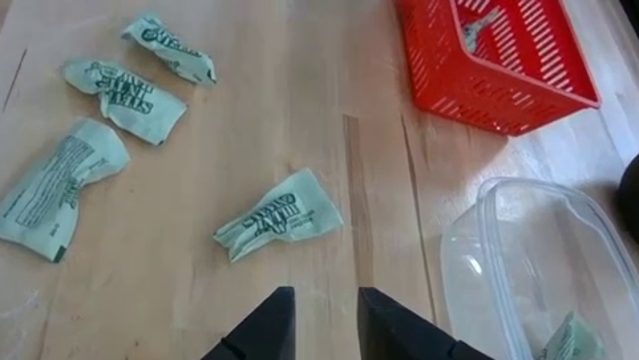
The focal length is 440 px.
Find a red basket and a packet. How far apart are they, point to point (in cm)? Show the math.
Red basket: pixel (505, 88), depth ≈ 25.9 cm
Packet: pixel (33, 221), depth ≈ 16.3 cm
Gap across the image ≈ 24.0 cm
Depth gap = 25.9 − 16.3 = 9.6 cm
Straight-line distance = √(gap across the image² + depth gap²) = √(24.0² + 9.6²) = 25.8 cm
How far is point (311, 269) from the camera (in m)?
0.208
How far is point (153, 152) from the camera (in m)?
0.201
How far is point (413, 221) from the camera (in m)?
0.246
